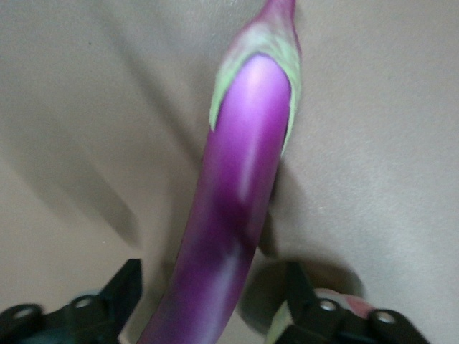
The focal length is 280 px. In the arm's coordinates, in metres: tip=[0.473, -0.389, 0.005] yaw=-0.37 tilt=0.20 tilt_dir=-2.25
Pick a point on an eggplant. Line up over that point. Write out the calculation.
Eggplant: pixel (240, 186)
Where the gripper would land: (214, 280)
Offset right in the picture ≈ 0.016 m
Offset up in the picture ≈ 0.069 m
Picture right, in the arm's axes = (cos(yaw), sin(yaw)) = (cos(-0.37), sin(-0.37)) = (0.932, -0.362)
Picture up, in the arm's axes = (-sin(yaw), cos(yaw)) = (0.362, 0.932)
Move = offset right × picture right + offset up × picture up = 0.016 × (0.932, -0.362) + 0.069 × (0.362, 0.932) = (0.040, 0.059) m
Target = tip + move = (0.473, -0.389) + (0.040, 0.059) = (0.513, -0.330) m
Length of the move = √(0.040² + 0.059²) = 0.071 m
Already lined up (within 0.02 m)? 0.071 ≥ 0.02, so no
